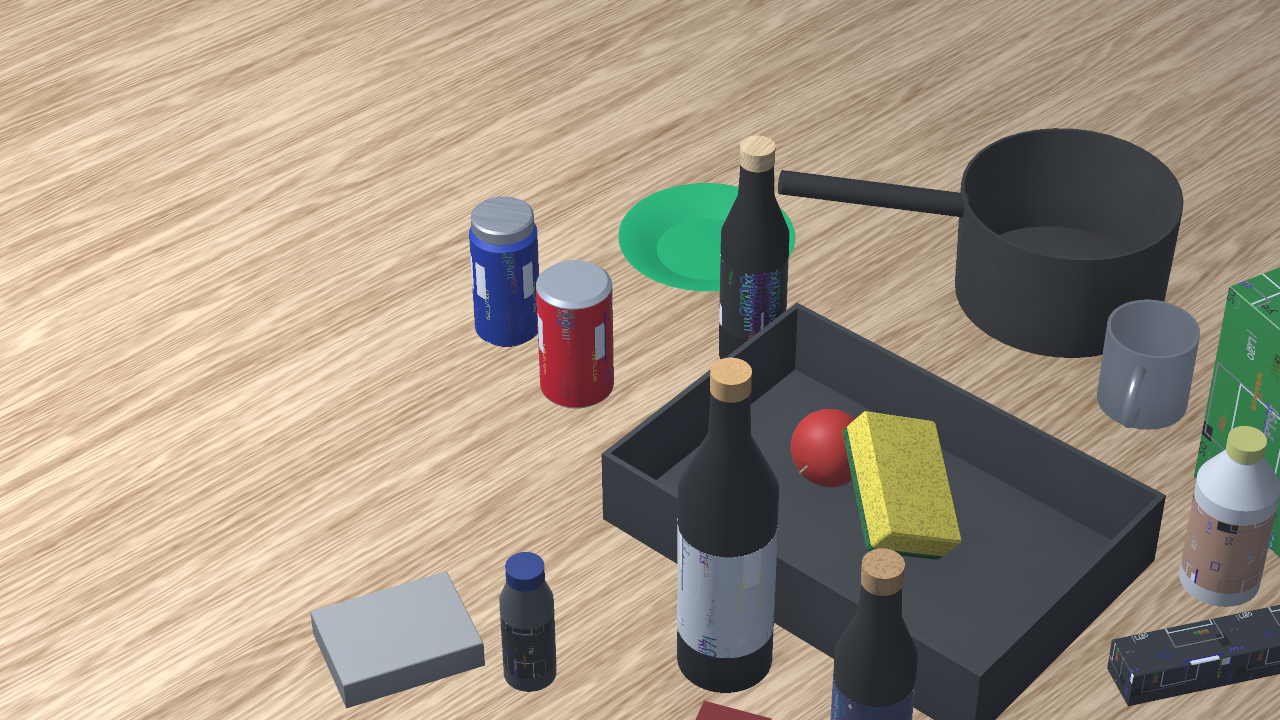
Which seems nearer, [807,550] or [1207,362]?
[807,550]

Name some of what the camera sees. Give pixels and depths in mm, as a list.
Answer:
- mug [1147,364]: 2169 mm
- pot [1045,214]: 2424 mm

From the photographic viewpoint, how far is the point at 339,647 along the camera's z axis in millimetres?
1988

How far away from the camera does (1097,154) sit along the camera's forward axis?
93.34 inches

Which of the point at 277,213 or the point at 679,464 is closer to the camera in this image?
the point at 679,464

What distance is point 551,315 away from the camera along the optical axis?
7.138ft

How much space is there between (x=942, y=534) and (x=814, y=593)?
14.0 cm

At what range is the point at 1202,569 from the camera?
203.8 centimetres

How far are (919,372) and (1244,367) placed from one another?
276 millimetres

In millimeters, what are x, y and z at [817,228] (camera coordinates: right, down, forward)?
(171, -127, 2439)

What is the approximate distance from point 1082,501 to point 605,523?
399mm

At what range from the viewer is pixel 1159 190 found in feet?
7.660

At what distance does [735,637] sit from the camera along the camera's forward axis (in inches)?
76.58

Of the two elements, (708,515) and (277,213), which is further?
(277,213)

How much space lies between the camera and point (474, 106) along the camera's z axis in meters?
2.599

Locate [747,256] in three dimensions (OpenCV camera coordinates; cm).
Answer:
(9.3, -9.0, 219.0)

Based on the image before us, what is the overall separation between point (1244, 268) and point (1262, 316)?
1.288 ft

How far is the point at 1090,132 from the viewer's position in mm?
2360
